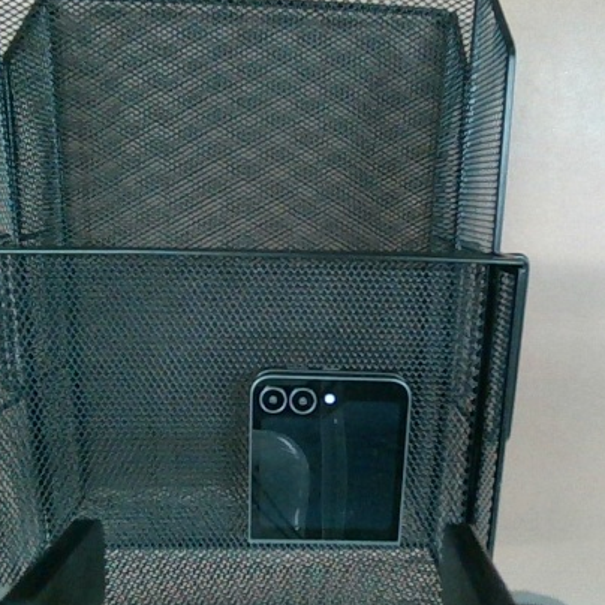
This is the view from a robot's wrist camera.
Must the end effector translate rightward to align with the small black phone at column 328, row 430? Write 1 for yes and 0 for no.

1

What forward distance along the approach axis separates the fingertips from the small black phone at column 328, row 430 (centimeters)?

about 10.0 cm

